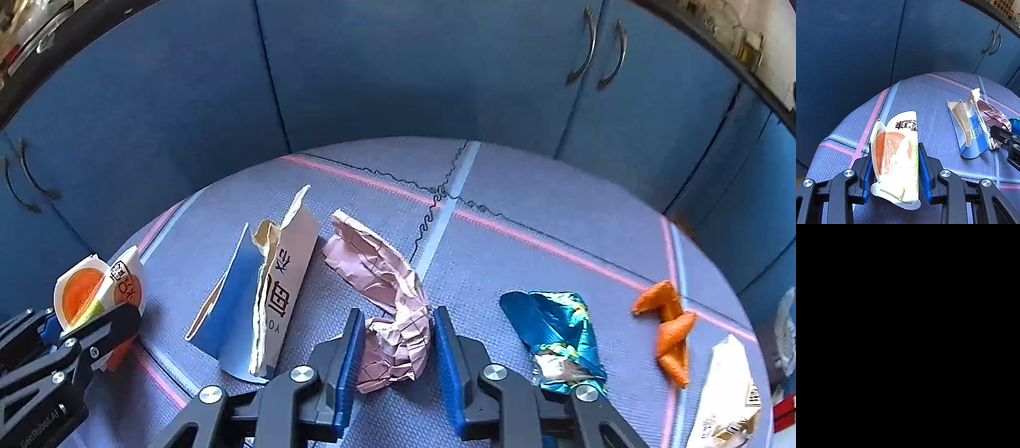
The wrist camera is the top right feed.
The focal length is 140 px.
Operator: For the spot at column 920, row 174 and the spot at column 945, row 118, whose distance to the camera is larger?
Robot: Farther: the spot at column 945, row 118
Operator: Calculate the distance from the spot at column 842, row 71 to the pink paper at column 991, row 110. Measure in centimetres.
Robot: Looks like 26.2 centimetres.
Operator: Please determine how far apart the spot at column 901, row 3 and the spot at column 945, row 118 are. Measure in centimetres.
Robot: Around 20.2 centimetres.
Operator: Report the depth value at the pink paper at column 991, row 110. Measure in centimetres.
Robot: Around 16.9 centimetres.
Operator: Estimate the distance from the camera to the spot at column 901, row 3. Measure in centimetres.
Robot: Depth: 18.3 centimetres.
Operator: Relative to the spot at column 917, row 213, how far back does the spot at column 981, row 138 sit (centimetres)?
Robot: 4.6 centimetres more distance.
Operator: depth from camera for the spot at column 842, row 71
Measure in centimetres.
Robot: It's roughly 23.4 centimetres from the lens.
